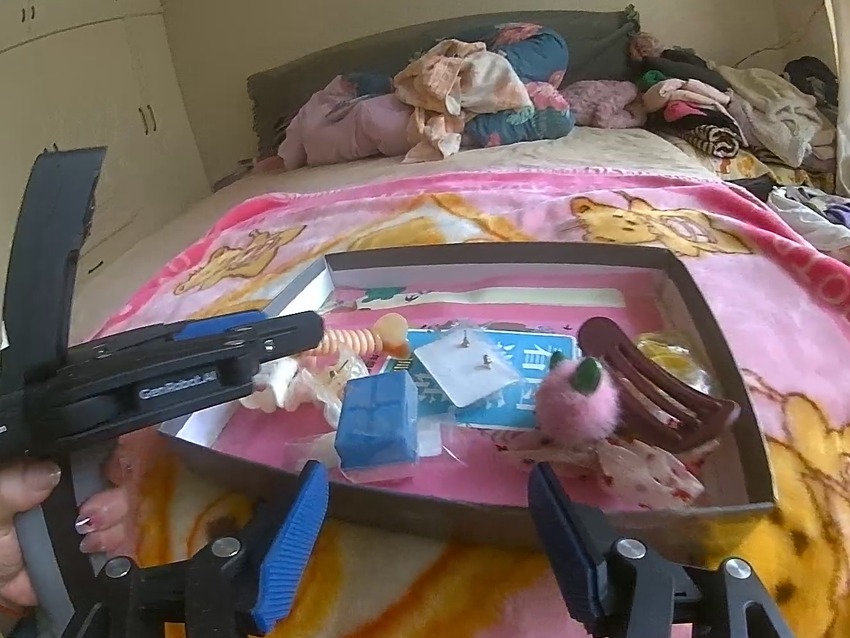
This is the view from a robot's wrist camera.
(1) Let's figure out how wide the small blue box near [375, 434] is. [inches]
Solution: 1.3 inches
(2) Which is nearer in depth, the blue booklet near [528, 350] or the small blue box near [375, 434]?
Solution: the small blue box
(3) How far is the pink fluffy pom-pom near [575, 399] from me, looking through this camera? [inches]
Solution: 5.9 inches
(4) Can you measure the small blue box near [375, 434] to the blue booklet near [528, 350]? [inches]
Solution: 5.2 inches
